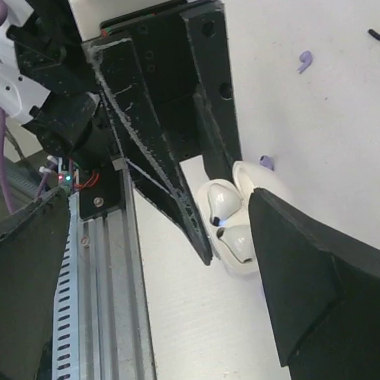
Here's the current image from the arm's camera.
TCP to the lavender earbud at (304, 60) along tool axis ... 33.6 centimetres.
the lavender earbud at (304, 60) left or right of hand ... Right.
